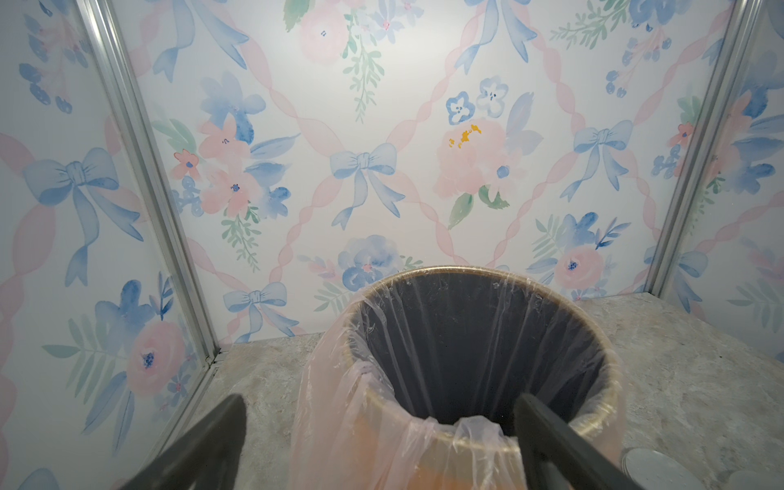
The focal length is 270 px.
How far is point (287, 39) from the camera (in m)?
0.491
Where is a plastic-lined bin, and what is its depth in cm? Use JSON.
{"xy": [447, 339], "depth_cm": 34.7}
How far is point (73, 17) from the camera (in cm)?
40.0
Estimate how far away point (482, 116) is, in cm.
58.5
